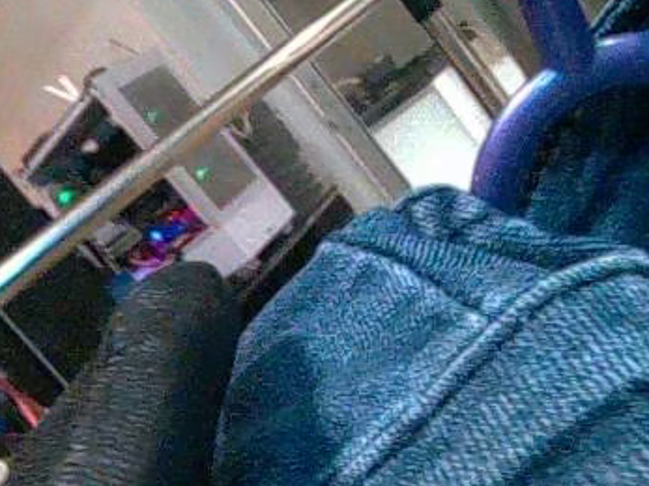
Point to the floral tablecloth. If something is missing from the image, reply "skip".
skip
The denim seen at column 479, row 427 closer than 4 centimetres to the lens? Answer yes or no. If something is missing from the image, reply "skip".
no
